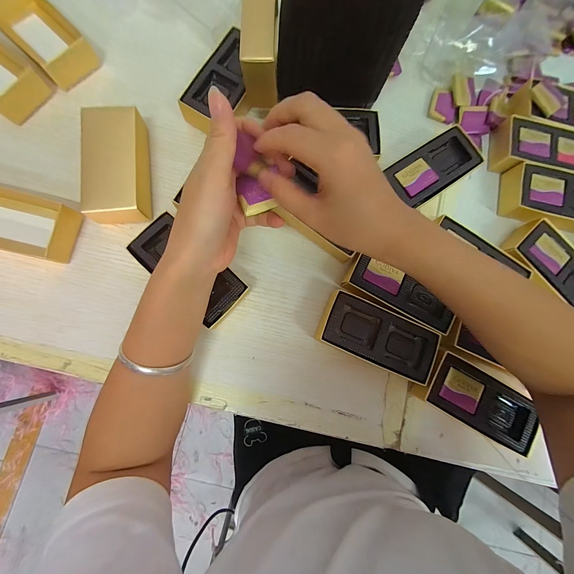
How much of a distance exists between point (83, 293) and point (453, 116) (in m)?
0.480

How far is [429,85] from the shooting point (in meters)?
0.341

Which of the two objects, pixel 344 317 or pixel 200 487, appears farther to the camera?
pixel 200 487

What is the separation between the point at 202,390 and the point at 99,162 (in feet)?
0.823

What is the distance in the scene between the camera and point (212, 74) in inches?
11.39

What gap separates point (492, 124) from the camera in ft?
1.111

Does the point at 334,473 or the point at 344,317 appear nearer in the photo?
the point at 344,317

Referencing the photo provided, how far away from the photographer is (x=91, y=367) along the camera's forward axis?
0.893 feet

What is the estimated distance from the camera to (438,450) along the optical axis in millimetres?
283

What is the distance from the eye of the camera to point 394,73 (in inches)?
13.39

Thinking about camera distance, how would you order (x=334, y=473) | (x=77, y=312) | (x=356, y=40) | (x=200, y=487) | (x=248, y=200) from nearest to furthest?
(x=248, y=200)
(x=356, y=40)
(x=77, y=312)
(x=334, y=473)
(x=200, y=487)

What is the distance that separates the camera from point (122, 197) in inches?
10.37

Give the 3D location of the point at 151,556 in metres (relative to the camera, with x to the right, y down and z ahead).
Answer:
(-0.089, 0.178, 0.176)

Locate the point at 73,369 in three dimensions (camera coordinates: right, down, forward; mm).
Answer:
(-214, 83, 268)

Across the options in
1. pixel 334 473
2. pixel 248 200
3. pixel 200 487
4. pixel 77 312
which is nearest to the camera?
pixel 248 200

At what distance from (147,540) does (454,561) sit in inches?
8.58

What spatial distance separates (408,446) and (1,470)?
127.1 centimetres

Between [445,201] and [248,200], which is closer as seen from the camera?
[248,200]

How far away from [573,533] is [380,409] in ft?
0.471

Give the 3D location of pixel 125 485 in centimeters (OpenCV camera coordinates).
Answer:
(-12.4, 15.2, 20.5)

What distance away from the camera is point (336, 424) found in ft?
0.912

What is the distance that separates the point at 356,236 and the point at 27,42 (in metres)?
0.450

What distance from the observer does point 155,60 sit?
0.324 metres
